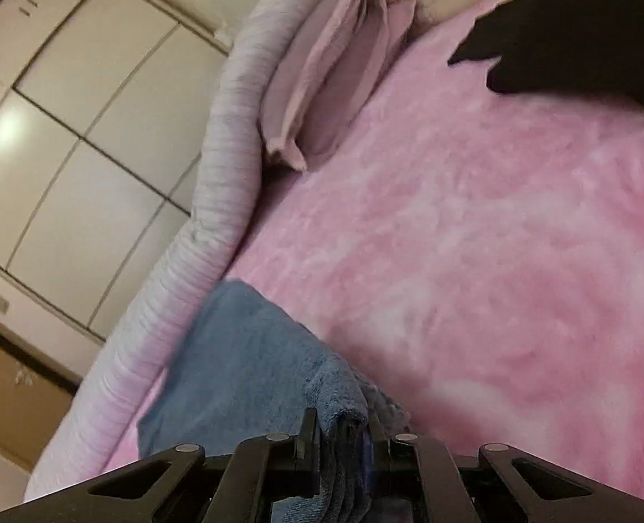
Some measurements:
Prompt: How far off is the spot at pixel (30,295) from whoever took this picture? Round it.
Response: Maybe 192 centimeters.

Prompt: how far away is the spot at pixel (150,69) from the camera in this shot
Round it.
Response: The spot at pixel (150,69) sits about 197 centimeters away.

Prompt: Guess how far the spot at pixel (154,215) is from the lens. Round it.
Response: Close to 210 centimeters.

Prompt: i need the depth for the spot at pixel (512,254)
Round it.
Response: Somewhere near 21 centimeters.

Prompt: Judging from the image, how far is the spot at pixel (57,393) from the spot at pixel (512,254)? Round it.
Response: ~241 centimeters

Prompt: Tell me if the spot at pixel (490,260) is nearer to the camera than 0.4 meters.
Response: yes

